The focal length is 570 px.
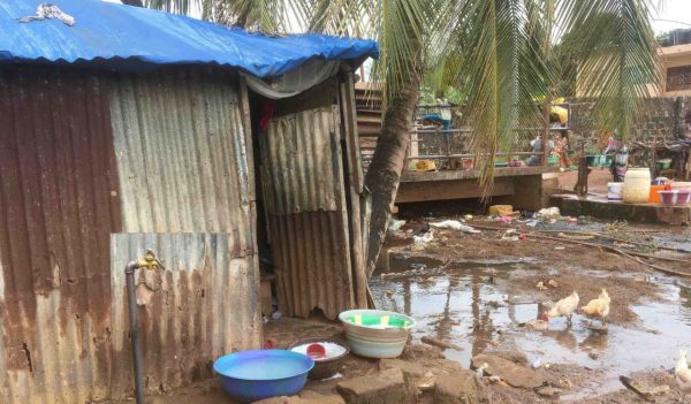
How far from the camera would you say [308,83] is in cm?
471

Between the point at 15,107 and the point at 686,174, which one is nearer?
the point at 15,107

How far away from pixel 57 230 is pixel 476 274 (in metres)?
6.49

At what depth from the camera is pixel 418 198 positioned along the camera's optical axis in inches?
532

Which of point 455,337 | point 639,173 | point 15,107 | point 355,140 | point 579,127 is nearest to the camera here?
point 15,107

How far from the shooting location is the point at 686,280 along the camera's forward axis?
820cm

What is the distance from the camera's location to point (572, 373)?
5.12 m

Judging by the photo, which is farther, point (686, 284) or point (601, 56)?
point (686, 284)

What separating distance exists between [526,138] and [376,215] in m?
2.88

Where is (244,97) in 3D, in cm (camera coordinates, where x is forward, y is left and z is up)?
(436, 77, 80)

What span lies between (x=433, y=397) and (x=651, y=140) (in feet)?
60.1

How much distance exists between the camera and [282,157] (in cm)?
522

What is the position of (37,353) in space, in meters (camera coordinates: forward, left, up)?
(3.64, 1.96, -0.97)

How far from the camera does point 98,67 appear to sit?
375 centimetres

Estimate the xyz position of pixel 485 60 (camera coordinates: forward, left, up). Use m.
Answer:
(6.18, -1.51, 1.52)

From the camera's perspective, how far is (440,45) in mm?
6391

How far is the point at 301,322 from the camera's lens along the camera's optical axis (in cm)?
552

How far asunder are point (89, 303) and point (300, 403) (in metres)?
1.54

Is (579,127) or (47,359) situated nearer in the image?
(47,359)

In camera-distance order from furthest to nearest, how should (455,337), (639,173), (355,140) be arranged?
(639,173), (455,337), (355,140)

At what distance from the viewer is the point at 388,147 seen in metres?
6.84

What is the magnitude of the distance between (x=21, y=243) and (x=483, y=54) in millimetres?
4781

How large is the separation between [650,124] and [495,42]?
51.8 ft
